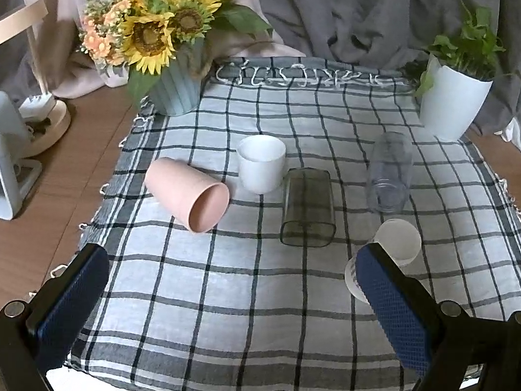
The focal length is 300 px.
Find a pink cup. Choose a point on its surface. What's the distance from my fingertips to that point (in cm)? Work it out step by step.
Where the fingertips would meet: at (231, 239), depth: about 13.1 cm
Pink cup: at (187, 193), depth: about 36.1 cm
Ahead = object depth - fingertip depth = 36.1 - 13.1 = 23.0 cm
Right of the fingertips: about -5.4 cm
Down from the fingertips: about 0.5 cm
Straight-line distance = sqrt(ahead^2 + right^2 + down^2) = sqrt(23.0^2 + (-5.4)^2 + 0.5^2) = 23.6 cm
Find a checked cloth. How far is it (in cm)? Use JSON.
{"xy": [236, 318], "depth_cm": 30.9}
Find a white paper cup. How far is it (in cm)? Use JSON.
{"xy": [395, 244], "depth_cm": 26.2}
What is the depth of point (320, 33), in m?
0.576
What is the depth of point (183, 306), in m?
0.321
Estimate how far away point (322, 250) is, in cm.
36.5
